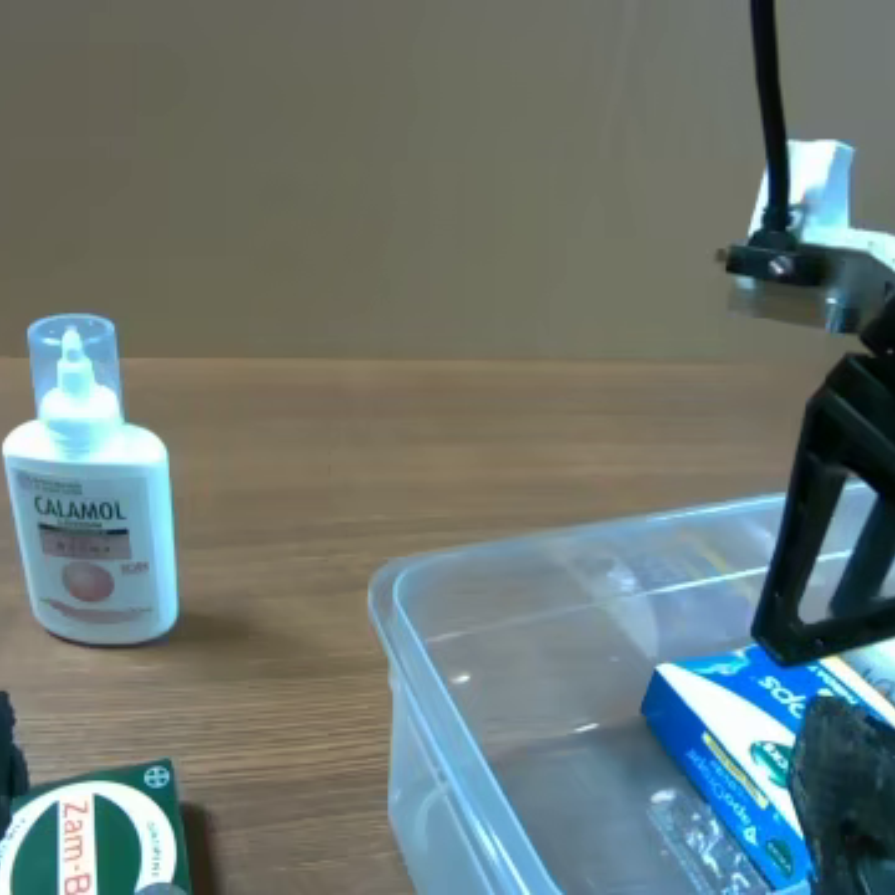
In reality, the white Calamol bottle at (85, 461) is 6.1 cm wide.
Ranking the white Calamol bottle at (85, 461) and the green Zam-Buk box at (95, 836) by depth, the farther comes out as the white Calamol bottle.
